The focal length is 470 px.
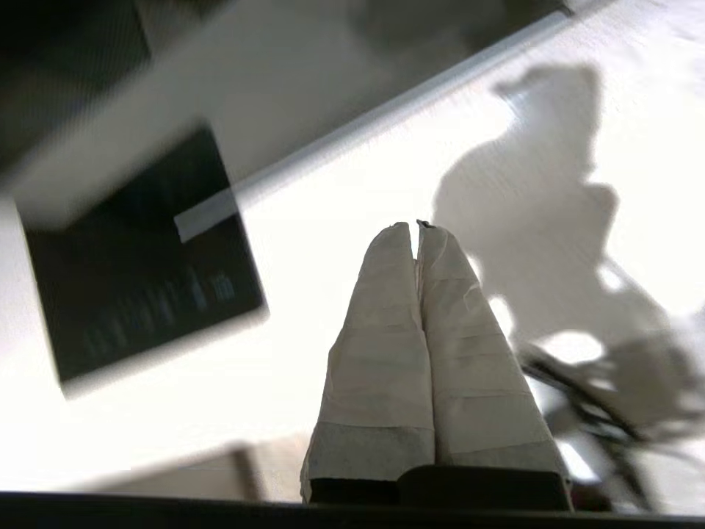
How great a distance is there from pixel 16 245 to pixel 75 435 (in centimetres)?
24.3

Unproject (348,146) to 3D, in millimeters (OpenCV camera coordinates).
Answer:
(-3, -102, 412)

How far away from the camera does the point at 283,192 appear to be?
436 mm

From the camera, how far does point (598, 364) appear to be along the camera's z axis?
0.336 meters

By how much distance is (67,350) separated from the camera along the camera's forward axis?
548 millimetres

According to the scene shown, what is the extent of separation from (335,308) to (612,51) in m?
0.290

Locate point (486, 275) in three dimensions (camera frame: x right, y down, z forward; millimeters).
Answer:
(104, 8, 363)

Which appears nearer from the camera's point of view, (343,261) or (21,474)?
(343,261)

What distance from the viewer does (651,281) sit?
31.9 centimetres

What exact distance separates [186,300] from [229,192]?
0.117 meters

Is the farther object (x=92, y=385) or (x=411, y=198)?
(x=92, y=385)

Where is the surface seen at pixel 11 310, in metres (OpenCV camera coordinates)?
(-0.421, 0.057, 0.591)

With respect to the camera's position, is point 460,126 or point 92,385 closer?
point 460,126

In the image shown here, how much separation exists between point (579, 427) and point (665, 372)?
7.1 cm

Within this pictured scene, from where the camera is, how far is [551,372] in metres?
0.348

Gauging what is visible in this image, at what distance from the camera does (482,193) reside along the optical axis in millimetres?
365

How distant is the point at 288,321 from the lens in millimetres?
432

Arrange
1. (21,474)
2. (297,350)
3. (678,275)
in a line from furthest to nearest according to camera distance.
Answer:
(21,474), (297,350), (678,275)

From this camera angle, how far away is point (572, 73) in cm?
34.1

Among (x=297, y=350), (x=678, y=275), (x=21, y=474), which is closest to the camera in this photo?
(x=678, y=275)

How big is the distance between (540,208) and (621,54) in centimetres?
12.1

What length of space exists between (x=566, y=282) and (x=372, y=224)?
0.159 metres

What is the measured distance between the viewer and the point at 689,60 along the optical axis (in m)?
0.311
